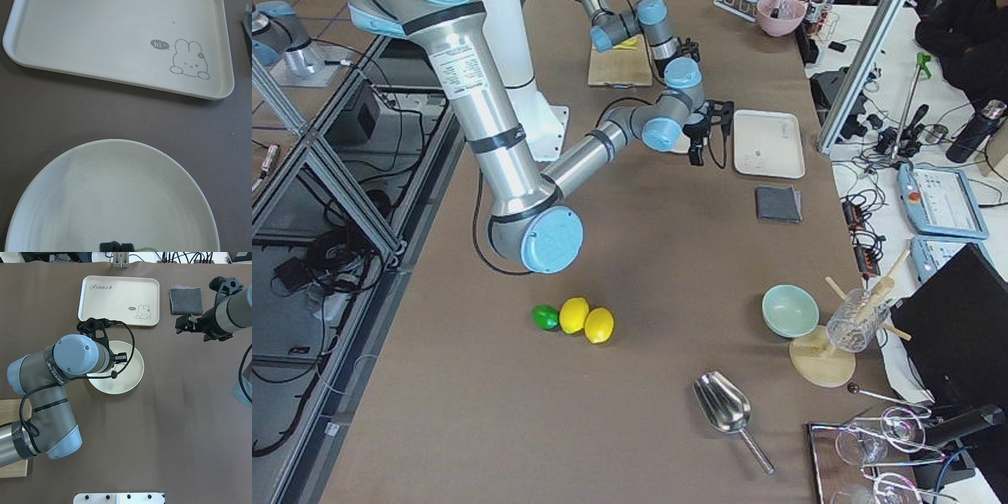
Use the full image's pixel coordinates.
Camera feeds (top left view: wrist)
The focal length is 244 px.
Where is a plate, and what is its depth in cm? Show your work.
Position in the image: (115, 194)
Edges: (22, 195), (203, 195)
Size in pixels = 203 - 22 = 181 px
Physical size ~ 18.0 cm
Distance = focal length * physical size / size in pixels = 244 * 18.0 / 181 = 24.3 cm
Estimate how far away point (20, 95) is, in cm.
28.2
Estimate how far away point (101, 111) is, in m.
0.295
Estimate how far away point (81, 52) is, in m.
0.317
